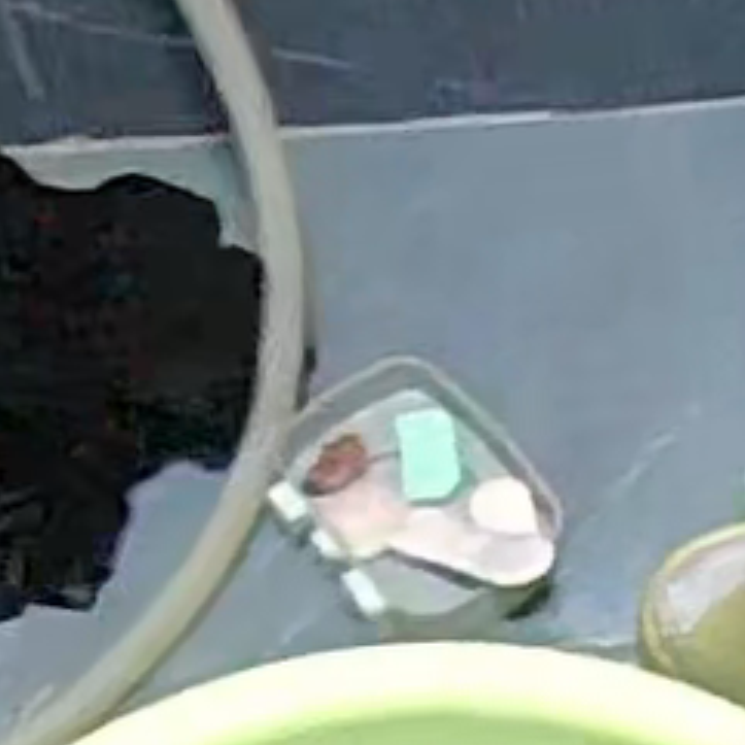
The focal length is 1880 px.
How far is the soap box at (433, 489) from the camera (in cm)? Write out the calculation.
Opposite edges: (319, 394), (513, 616)
Real size ≈ 12.7 cm
Size in the image = √((513 − 319)² + (616 − 394)²) = 295 px
Distance from the camera = focal length × real size / size in the image = 1880 × 12.7 / 295 = 80.9 cm
